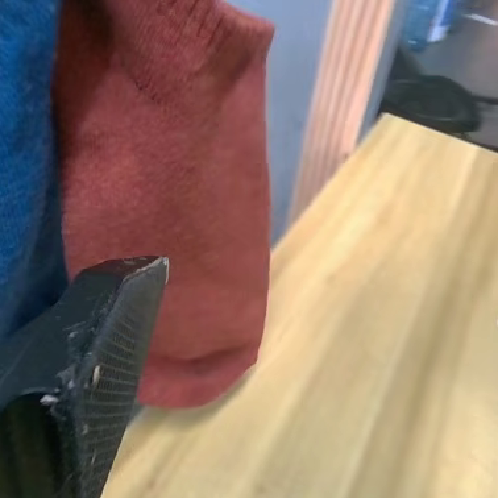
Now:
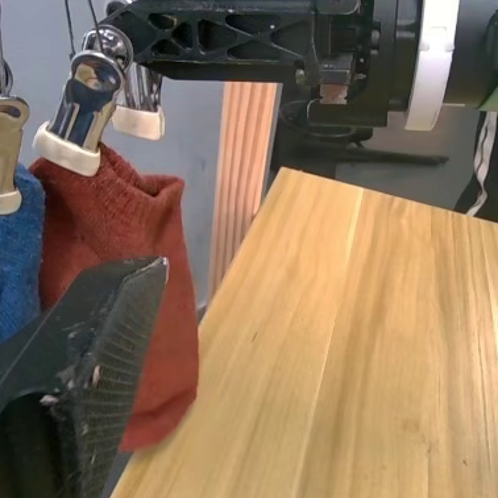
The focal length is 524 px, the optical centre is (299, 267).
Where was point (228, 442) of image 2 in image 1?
[282, 389]
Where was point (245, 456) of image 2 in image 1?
[300, 409]
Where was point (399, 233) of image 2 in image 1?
out of view
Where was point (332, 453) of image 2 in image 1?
[407, 427]
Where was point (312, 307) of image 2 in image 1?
[403, 259]
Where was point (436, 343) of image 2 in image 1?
out of view
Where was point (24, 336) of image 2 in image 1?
on the gripper
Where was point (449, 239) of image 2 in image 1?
out of view
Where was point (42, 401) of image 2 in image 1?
on the gripper
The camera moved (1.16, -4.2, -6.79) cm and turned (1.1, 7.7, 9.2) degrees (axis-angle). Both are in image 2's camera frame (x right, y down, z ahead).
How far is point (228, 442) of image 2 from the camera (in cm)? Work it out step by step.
In image 1: (282, 389)
Lens distortion: small
With the camera's turn undone = (282, 389) rotated by (-1.1, -7.7, -9.2) degrees = (232, 408)
Shift in y = 408 − 442 = -34 px
Pixels from centre = 408 − 267 = 141 px
Depth = (focal length × move down − pixels from centre × move ahead) ÷ shift = (524 × (-4.2) − 141 × (-6.79)) ÷ (-34) = (-2200.8 − (-957.39)) ÷ (-34) = -1243.41 ÷ (-34) = 36.6 cm
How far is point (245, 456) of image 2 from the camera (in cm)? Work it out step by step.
In image 1: (300, 409)
Lens distortion: small
With the camera's turn undone = (300, 409) rotated by (-1.1, -7.7, -9.2) degrees = (253, 424)
Shift in y = 424 − 456 = -32 px
Pixels from centre = 424 − 267 = 157 px
Depth = (focal length × move down − pixels from centre × move ahead) ÷ shift = (524 × (-4.2) − 157 × (-6.79)) ÷ (-32) = (-2200.8 − (-1066.03)) ÷ (-32) = -1134.77 ÷ (-32) = 35.5 cm
